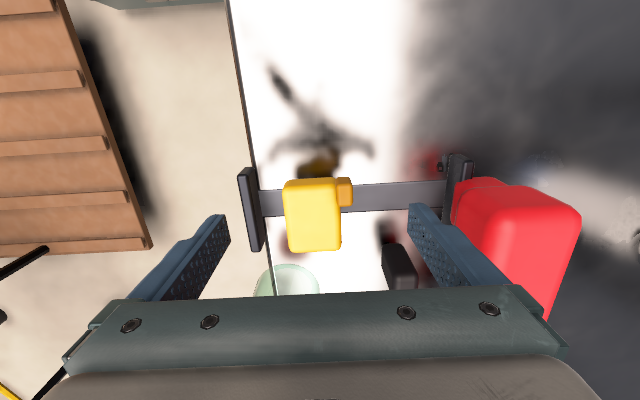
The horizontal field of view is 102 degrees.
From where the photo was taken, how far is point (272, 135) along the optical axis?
22.2cm

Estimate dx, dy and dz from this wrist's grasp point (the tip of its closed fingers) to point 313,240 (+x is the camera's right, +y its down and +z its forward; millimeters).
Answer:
(-4, 19, 50)

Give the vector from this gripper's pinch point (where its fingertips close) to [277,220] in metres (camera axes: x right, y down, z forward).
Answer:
(-0.039, 0.006, 0.091)

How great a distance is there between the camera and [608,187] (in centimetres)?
24.0

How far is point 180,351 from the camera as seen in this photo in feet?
0.20

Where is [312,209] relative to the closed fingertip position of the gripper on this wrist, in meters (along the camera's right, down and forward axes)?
(-0.004, -0.007, 0.039)

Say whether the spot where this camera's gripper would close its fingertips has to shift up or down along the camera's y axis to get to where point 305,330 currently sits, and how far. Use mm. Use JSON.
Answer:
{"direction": "down", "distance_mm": 17}

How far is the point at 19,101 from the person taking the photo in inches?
34.05

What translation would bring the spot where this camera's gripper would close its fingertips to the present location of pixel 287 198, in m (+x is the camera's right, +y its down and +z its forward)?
(-0.023, -0.015, 0.035)

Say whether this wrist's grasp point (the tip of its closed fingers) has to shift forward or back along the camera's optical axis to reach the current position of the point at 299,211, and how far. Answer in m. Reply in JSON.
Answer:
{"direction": "forward", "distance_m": 0.039}

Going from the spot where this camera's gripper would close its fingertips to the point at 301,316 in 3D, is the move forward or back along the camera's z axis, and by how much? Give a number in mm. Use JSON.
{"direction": "back", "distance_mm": 96}

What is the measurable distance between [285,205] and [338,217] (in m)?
0.04

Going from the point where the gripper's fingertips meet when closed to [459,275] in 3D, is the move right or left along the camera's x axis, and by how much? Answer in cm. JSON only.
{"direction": "right", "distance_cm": 5.5}

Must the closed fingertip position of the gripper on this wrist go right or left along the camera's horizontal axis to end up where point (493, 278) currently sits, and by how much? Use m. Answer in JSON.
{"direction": "right", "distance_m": 0.063}

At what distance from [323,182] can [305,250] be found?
0.06m

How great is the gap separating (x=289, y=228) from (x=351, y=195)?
0.06 metres

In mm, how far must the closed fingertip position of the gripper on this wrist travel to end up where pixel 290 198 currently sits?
43

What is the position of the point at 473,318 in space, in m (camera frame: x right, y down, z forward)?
(0.037, 0.029, 0.064)

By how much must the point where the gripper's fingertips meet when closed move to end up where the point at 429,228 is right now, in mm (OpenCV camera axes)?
(55, 0, -34)

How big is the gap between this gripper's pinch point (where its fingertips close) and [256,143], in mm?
102
